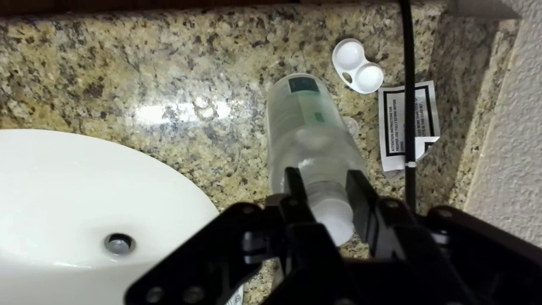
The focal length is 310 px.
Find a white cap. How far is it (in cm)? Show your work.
Pixel: (326, 193)
Opposite edges: (321, 182), (343, 243)
Size in the image = √((343 - 321)² + (243 - 182)²) = 65 px
Actual size ≈ 3.3 cm
Depth = focal length × actual size / size in the image = 310 × 3.3 / 65 = 15.7 cm
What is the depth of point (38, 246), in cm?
38.9
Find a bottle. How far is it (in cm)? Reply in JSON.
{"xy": [311, 145], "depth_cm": 19.1}
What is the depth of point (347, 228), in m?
0.160
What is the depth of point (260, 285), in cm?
44.8
